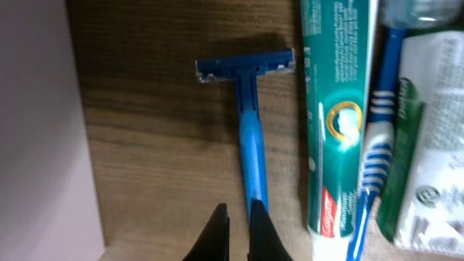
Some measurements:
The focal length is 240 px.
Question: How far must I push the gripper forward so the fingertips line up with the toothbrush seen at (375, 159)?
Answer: 1.7 cm

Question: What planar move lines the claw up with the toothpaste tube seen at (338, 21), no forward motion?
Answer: right 4.2 cm, then up 7.2 cm

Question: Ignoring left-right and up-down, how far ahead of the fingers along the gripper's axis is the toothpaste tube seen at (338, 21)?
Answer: 2.7 cm

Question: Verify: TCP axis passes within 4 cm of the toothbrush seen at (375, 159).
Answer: no

